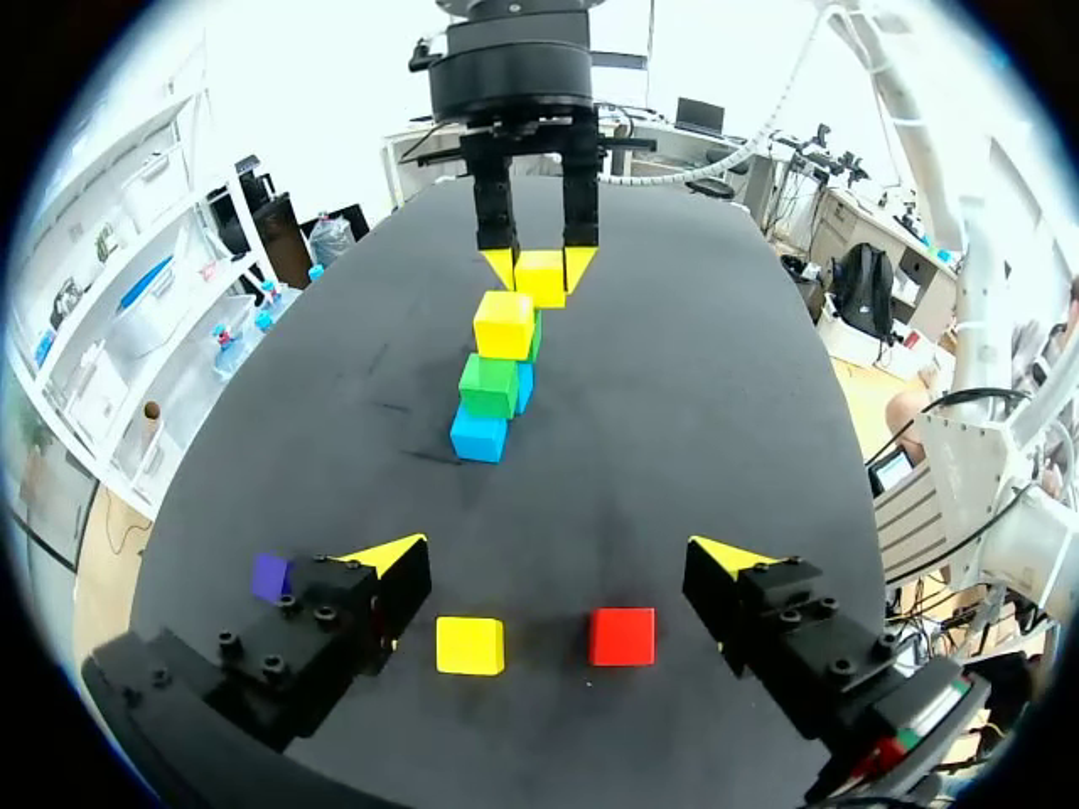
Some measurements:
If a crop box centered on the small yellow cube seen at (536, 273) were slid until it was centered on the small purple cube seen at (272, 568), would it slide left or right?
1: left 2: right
1: left
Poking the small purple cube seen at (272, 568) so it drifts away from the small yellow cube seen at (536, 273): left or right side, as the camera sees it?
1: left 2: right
2: right
